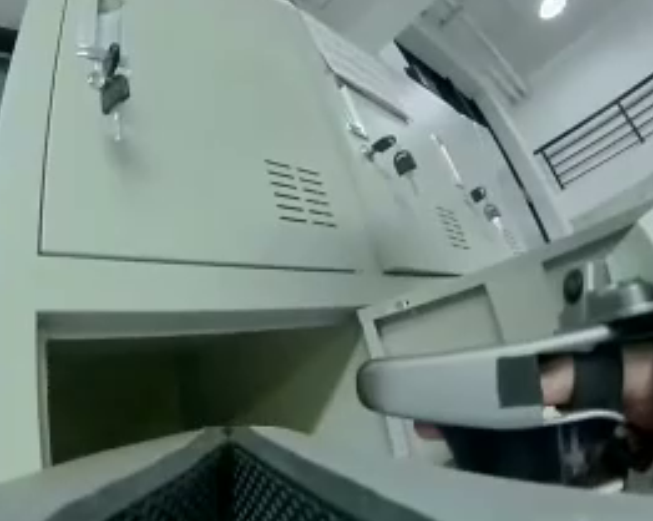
Depth-wise, the point at (108, 188) or the point at (454, 400): which comes first?
The point at (454, 400).
The point at (198, 78) vs the point at (499, 375): is the first one nearer the camera? Reply YES or NO.
NO.
distance from camera to the point at (302, 103)?
Approximately 39.7 centimetres.
Please compute the straight-line distance between the point at (265, 68) and the point at (412, 31).
Approximately 502.0 centimetres.
How far into the scene is the point at (412, 31), counting from the camera?
Approximately 445.0 centimetres.
What's the camera's distance to the point at (265, 68)?
Approximately 37.7 centimetres.
